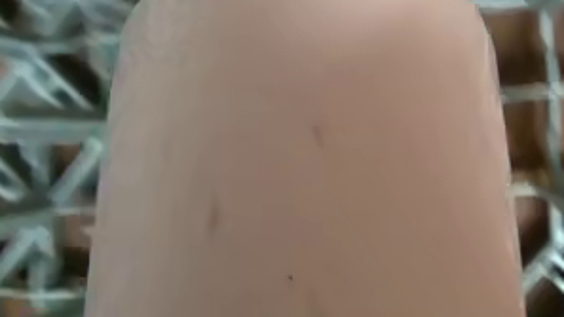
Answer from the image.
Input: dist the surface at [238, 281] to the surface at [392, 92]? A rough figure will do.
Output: 31 millimeters
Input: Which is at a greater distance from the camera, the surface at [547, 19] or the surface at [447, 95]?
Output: the surface at [547, 19]
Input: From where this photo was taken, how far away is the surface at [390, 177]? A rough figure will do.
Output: 75 millimeters
